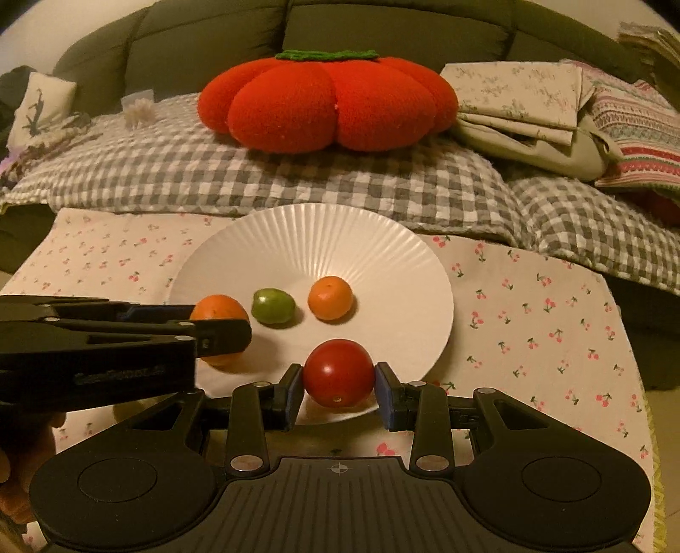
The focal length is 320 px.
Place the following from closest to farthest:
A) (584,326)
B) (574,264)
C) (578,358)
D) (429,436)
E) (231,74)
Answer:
(429,436) → (578,358) → (584,326) → (574,264) → (231,74)

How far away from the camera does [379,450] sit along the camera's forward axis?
0.600 feet

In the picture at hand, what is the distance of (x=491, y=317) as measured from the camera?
261 mm

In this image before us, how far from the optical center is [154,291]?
26.8 centimetres

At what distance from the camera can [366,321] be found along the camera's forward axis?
0.807ft

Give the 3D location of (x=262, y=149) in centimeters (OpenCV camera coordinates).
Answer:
(-8.9, -16.5, 32.8)

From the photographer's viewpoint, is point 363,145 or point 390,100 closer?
point 390,100

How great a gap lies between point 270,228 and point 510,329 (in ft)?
0.779

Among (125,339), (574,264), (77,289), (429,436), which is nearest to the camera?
(429,436)

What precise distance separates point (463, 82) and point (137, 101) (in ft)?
2.127

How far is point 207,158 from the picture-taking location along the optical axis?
1.169 ft

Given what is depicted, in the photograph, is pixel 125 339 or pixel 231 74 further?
pixel 231 74

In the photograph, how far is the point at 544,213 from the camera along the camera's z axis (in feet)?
1.136

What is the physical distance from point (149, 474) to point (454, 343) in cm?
23.4

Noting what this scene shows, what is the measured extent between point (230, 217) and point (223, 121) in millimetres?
125

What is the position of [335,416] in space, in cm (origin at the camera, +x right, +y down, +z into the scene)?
(-0.3, 5.9, 14.7)

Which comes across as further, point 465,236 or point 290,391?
point 465,236

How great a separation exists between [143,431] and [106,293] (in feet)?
0.955

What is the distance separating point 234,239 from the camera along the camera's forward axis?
0.275 metres

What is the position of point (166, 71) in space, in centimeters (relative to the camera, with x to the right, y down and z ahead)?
(-53.6, -68.7, 68.5)

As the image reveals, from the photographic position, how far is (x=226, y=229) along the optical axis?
0.276m

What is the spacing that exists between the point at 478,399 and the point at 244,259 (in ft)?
0.769

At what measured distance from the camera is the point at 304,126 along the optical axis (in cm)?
29.8
